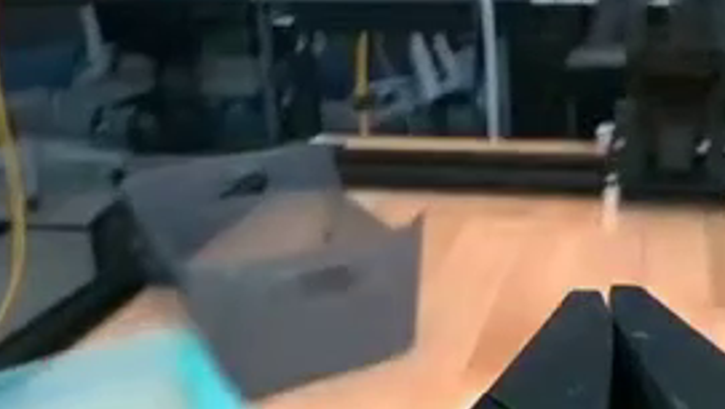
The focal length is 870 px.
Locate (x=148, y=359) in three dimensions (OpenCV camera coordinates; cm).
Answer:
(-9.4, 7.0, 41.8)

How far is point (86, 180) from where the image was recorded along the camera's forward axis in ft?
12.949

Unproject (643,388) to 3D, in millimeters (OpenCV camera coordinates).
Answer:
(26, 17, 78)

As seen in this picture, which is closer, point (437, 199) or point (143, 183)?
point (143, 183)

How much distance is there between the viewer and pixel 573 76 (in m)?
1.098

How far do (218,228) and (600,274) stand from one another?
0.273 meters

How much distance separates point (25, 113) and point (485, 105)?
10.598 feet

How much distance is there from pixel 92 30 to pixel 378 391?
12.363 ft

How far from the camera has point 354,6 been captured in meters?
1.164

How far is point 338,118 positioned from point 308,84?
1.537ft

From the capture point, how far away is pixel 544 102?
1.118 m

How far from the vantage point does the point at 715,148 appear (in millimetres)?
716

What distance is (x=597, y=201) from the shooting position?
736 millimetres

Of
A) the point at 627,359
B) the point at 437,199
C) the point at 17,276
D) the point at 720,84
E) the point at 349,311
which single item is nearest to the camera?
the point at 627,359

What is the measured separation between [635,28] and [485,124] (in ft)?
2.058

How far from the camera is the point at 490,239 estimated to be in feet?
2.216

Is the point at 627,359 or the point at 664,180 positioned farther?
the point at 664,180

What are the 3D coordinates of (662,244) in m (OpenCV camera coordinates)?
(0.227, 0.031, 0.633)

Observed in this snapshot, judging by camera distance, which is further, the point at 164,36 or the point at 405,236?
the point at 164,36

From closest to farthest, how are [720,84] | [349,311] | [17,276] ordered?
[349,311], [720,84], [17,276]

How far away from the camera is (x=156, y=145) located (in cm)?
405.3

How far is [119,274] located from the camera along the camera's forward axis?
638 mm

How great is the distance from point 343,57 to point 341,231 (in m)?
2.117
